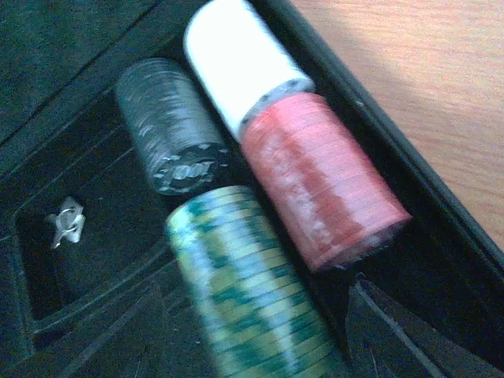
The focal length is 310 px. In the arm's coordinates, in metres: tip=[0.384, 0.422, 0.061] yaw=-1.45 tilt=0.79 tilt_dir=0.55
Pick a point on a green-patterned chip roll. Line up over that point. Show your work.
Green-patterned chip roll: at (264, 330)
Spot straight below the gripper: (255, 297)
Offset right in the picture ≈ 0.005 m
Offset up in the picture ≈ -0.009 m
Picture right, in the arm's axes = (cos(yaw), sin(yaw)) = (cos(-1.45), sin(-1.45)) = (0.121, -0.993)
Picture up, in the arm's axes = (-sin(yaw), cos(yaw)) = (0.993, 0.121)
Move = offset right * picture right + offset up * picture up = 0.005 * (0.121, -0.993) + (-0.009) * (0.993, 0.121) = (-0.008, -0.006) m
Target = tip + move = (0.384, 0.422) + (-0.008, -0.006) = (0.376, 0.416) m
Length of the move = sqrt((-0.008)^2 + (-0.006)^2) = 0.010 m
Lined up to begin with (within 0.02 m)? 0.010 < 0.02, so yes
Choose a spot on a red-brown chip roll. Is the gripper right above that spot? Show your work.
Red-brown chip roll: at (336, 206)
Spot straight below the gripper: (255, 297)
Offset right in the picture ≈ 0.026 m
Offset up in the picture ≈ 0.027 m
Picture right, in the arm's axes = (cos(yaw), sin(yaw)) = (cos(-1.45), sin(-1.45)) = (0.121, -0.993)
Picture up, in the arm's axes = (-sin(yaw), cos(yaw)) = (0.993, 0.121)
Move = offset right * picture right + offset up * picture up = 0.026 * (0.121, -0.993) + 0.027 * (0.993, 0.121) = (0.030, -0.023) m
Target = tip + move = (0.384, 0.422) + (0.030, -0.023) = (0.414, 0.399) m
Length of the move = sqrt(0.030^2 + (-0.023)^2) = 0.038 m
Lined up (within 0.02 m)? 0.038 >= 0.02, so no
